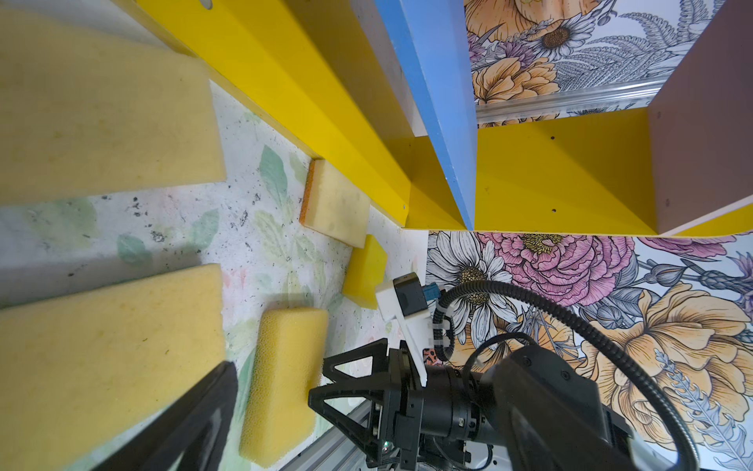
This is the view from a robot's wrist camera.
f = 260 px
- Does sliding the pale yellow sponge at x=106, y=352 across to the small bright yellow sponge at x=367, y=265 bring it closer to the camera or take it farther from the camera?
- farther
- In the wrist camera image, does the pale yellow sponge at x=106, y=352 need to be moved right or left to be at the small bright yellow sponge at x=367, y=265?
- right
